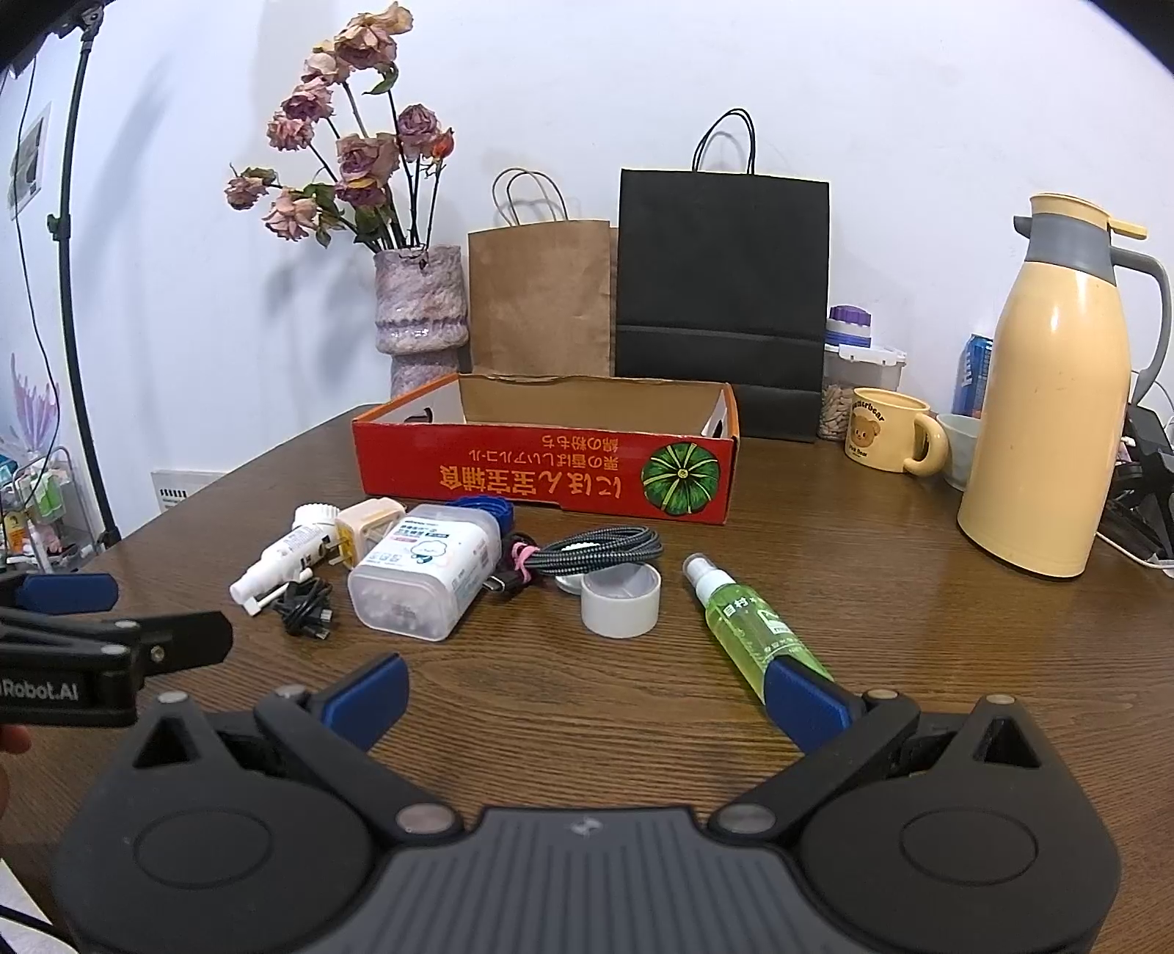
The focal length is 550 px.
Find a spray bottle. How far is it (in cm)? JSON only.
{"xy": [752, 634], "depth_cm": 25.2}
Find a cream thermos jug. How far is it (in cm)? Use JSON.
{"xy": [1025, 518], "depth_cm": 33.3}
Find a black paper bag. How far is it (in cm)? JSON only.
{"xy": [719, 260], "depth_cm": 57.0}
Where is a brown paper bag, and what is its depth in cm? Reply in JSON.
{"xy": [540, 279], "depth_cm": 66.7}
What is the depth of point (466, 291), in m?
0.711
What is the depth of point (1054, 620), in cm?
28.3
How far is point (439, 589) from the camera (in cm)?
27.8
